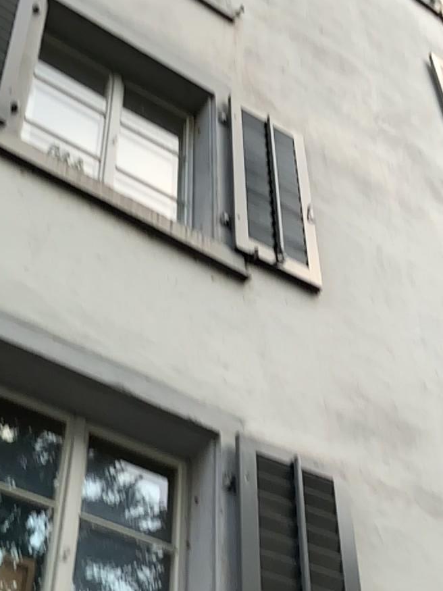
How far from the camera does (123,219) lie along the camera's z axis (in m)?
5.02

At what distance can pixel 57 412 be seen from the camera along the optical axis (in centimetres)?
424

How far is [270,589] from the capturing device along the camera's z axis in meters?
4.02

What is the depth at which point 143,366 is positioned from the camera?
441cm

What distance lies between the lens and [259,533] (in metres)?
4.16

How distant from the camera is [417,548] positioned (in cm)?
472

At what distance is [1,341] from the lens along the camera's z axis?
4.07 meters

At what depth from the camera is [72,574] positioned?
150 inches

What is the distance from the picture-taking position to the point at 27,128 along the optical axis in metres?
4.95
